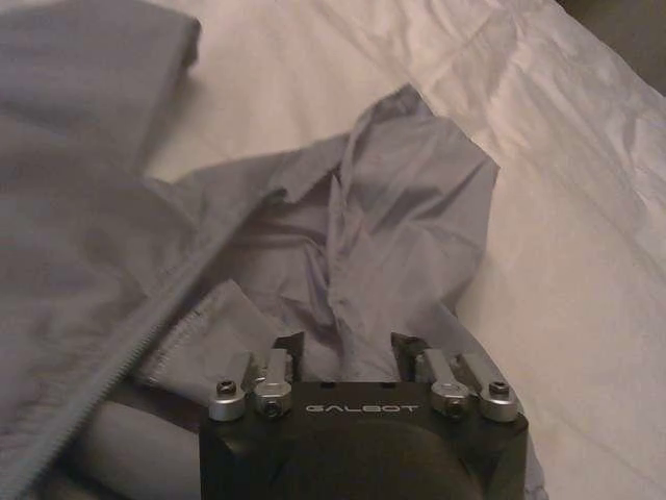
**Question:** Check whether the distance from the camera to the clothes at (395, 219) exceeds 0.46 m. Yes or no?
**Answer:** No

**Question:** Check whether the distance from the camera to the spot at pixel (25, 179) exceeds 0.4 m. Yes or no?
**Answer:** No

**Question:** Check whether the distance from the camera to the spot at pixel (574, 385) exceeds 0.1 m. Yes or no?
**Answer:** Yes

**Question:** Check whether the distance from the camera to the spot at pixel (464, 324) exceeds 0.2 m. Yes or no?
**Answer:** Yes

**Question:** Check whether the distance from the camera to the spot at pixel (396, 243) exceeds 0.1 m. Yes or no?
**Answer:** Yes

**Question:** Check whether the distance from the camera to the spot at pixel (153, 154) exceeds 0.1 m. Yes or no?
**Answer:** Yes

